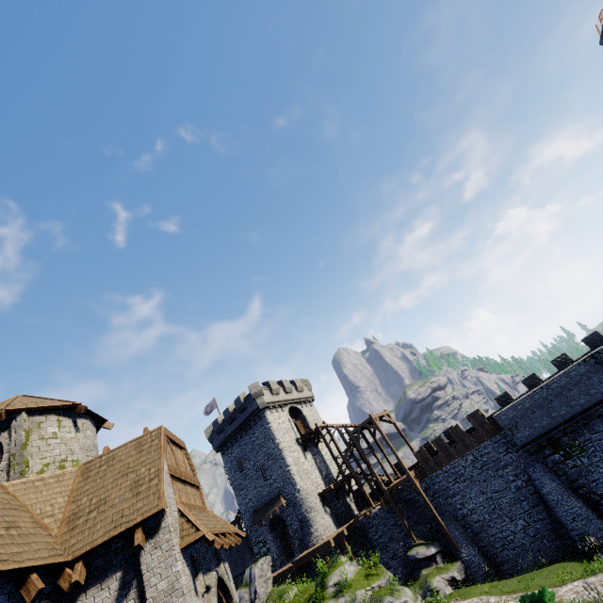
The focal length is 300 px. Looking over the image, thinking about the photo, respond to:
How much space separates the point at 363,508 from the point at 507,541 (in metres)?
12.7

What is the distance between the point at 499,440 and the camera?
24.4m

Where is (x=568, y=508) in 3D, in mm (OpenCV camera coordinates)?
(18148, 14051, 20484)

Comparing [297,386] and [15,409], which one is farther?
[297,386]

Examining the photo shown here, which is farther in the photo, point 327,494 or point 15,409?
point 327,494

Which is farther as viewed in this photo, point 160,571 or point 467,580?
point 467,580

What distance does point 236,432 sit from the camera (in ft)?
123

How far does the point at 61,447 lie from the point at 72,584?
5526 mm

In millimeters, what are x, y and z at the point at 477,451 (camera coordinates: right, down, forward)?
(14698, 12570, 25219)

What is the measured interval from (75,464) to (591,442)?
30.9 meters

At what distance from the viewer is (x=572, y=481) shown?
21.5 m

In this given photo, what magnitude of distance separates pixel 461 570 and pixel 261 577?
608 inches

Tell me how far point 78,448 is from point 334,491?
94.7 ft

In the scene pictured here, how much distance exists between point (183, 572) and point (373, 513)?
2595 cm

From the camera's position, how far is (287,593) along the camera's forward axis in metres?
18.2

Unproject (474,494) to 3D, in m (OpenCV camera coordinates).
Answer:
(14.26, 15.90, 24.88)

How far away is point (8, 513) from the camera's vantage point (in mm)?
8289

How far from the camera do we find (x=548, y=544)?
71.3 ft

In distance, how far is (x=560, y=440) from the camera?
2214 centimetres

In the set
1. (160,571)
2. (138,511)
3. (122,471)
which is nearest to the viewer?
(160,571)

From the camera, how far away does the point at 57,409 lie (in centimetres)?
1244

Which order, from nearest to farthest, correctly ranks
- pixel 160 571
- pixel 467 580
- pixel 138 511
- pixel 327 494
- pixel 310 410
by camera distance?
1. pixel 160 571
2. pixel 138 511
3. pixel 467 580
4. pixel 327 494
5. pixel 310 410

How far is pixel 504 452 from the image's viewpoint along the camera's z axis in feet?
79.1
